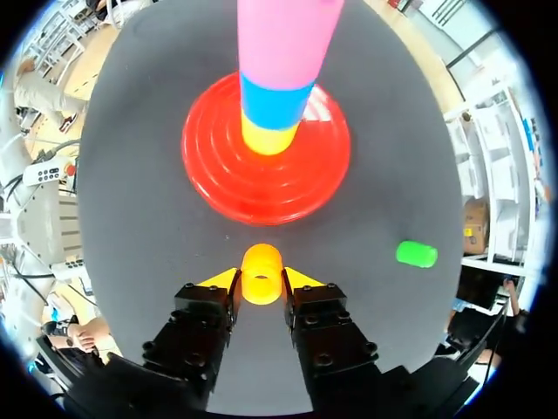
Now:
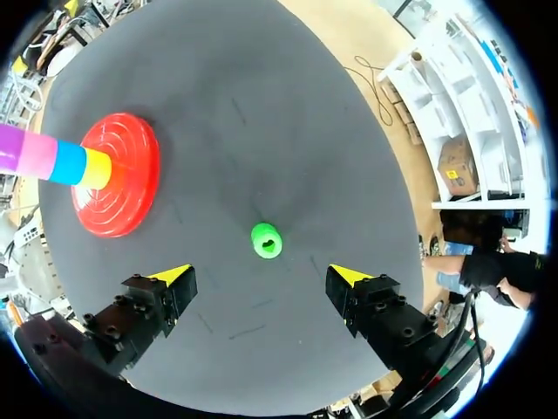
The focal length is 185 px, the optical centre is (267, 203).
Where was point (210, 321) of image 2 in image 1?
hidden
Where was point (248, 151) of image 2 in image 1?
[412, 180]
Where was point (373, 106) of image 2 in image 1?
hidden
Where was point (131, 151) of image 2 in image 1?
[332, 129]
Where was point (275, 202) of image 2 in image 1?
[419, 226]
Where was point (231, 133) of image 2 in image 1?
[404, 159]
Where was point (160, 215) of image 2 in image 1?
[339, 213]
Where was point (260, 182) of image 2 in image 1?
[415, 208]
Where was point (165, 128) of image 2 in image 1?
[352, 123]
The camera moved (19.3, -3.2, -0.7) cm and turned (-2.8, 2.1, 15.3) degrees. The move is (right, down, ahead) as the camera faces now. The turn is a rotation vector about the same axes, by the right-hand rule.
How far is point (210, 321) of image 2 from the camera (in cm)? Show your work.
In image 1: hidden, so can't triangulate
Depth ≈ 19.6 cm
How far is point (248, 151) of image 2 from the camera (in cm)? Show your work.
In image 1: (412, 180)
Lens distortion: too large to triangulate
Depth ≈ 20.2 cm
